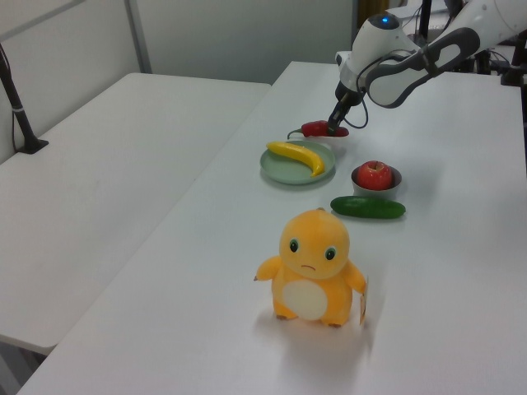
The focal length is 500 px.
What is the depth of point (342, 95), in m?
1.271
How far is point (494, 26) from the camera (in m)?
0.953
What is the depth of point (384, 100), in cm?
110.3
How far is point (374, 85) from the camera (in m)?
1.096
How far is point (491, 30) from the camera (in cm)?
95.9
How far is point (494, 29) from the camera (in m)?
0.956
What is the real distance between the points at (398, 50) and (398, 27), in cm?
5.0
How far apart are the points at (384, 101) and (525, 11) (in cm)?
31.3
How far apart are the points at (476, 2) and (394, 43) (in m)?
0.201
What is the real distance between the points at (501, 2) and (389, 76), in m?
0.247
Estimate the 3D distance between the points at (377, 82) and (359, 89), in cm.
14.5
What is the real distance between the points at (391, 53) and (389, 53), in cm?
1.4
